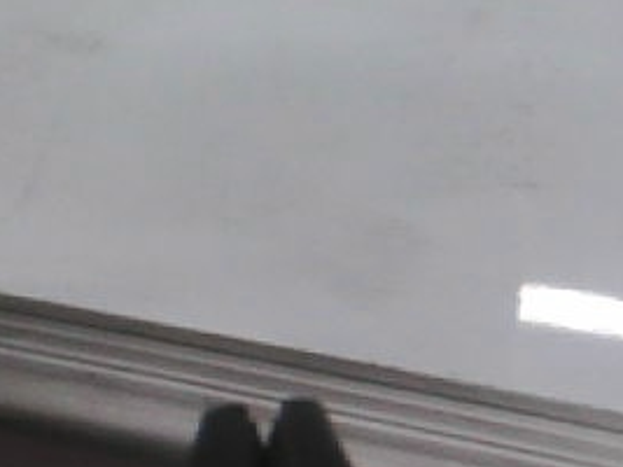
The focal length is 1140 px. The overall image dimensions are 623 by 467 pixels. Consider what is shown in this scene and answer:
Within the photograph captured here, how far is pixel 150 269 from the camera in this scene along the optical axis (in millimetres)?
187

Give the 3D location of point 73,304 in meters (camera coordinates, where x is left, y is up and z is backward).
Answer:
(0.039, -0.012, -0.188)

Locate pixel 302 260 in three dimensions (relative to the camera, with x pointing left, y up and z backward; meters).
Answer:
(0.002, -0.004, -0.184)

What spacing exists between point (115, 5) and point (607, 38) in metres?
0.079

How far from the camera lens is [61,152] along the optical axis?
0.618 ft

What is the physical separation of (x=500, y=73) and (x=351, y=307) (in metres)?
0.044

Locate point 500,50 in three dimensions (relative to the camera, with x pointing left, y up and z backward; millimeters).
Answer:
(-30, 29, -179)

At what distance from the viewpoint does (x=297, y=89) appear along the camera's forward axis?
18.3 cm

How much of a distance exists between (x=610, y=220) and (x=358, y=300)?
0.133 ft

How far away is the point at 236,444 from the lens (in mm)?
103

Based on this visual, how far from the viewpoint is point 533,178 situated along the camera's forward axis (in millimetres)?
179

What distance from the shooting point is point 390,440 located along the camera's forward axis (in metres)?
0.178

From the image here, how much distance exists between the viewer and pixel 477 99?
0.180 meters

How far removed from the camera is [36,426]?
186 mm

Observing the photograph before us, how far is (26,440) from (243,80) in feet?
0.237

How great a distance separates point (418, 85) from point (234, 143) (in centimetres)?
3.1

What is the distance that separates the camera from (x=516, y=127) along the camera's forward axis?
0.179 meters

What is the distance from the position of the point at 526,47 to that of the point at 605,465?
65mm
